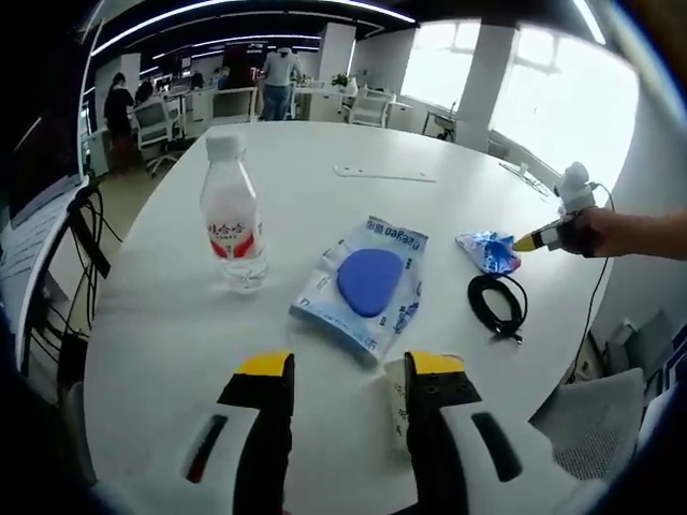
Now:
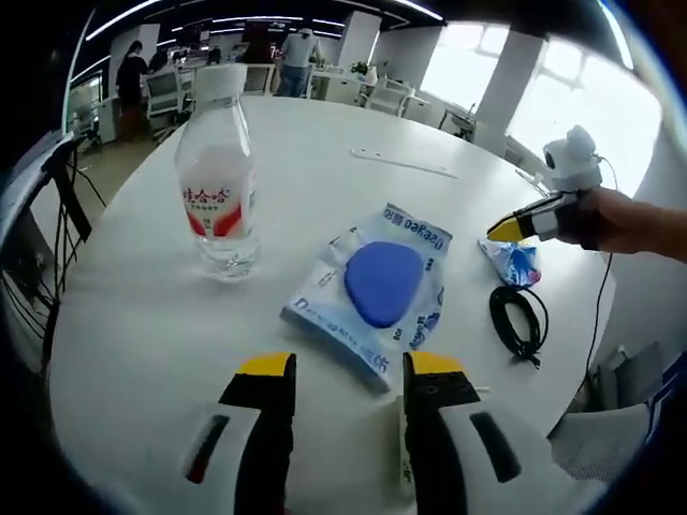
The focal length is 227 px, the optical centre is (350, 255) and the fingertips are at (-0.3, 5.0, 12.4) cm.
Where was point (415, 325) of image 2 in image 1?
[398, 313]
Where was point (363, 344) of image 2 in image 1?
[355, 330]
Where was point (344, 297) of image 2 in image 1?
[337, 296]
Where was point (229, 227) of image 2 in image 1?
[245, 250]
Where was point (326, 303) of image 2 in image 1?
[324, 301]
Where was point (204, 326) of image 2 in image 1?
[228, 328]
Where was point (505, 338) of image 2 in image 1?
[484, 320]
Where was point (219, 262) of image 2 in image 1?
[237, 277]
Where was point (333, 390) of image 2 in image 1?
[333, 366]
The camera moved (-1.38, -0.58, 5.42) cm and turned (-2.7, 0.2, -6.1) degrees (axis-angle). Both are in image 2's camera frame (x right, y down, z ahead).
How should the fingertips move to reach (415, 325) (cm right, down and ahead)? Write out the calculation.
Same point in image 1: (398, 313)
Lens distortion: too large to triangulate
Depth ~ 19.9 cm
Right of the camera ~ 6.1 cm
Down from the camera ~ 6.5 cm
From the fingertips = (right, down, depth) - fingertips = (6.1, 6.5, 19.9) - (-0.3, 5.0, 12.4) = (6.4, 1.5, 7.5) cm
Would the fingertips close on that exact spot? no
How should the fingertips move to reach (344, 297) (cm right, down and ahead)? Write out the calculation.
Same point in image 1: (337, 296)
Lens distortion: small
With the camera's turn undone = (337, 296) rotated by (2.7, -0.2, 6.1) degrees = (333, 283)
Disparity in y = 283 - 297 = -14 px
Pixels from centre = 283 - 255 = 28 px
Depth = (focal length * move down - pixels from centre * move ahead) / disparity = (227 * (-0.58) - 28 * 5.42) / (-14) = (-131.66 - 151.76) / (-14) = -283.42 / (-14) = 20.2 cm
Right of the camera = (x - centre x) * depth / focal length = (344 - 350) * 20.2 / 227 = -0.5 cm
Down from the camera = (y - centre y) * depth / focal length = (297 - 255) * 20.2 / 227 = 3.7 cm
From the fingertips = (right, down, depth) - fingertips = (-0.5, 3.7, 20.2) - (-0.3, 5.0, 12.4) = (-0.2, -1.3, 7.8) cm
Would the fingertips close on that exact spot? no
